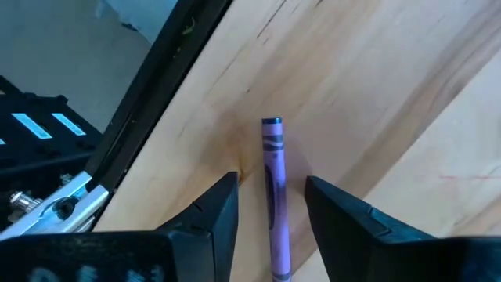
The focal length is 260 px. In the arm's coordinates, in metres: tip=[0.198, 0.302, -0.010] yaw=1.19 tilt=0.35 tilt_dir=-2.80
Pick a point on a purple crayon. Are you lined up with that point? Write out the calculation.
Purple crayon: at (274, 188)
Going straight down, the gripper lands at: (280, 184)
Gap right in the picture ≈ -0.002 m
Gap up in the picture ≈ -0.001 m
Picture right, in the arm's axes = (cos(yaw), sin(yaw)) = (cos(1.19), sin(1.19)) = (0.372, 0.928)
Picture up, in the arm's axes = (-sin(yaw), cos(yaw)) = (-0.928, 0.372)
Move = gap right · picture right + gap up · picture up = -0.002 · (0.372, 0.928) + (-0.001) · (-0.928, 0.372) = (0.000, -0.002) m
New position = tip + move = (0.198, 0.302) + (0.000, -0.002) = (0.198, 0.300) m
Distance to move = √(0.000² + (-0.002)²) = 0.002 m
Lined up (within 0.02 m)? 0.002 < 0.02, so yes
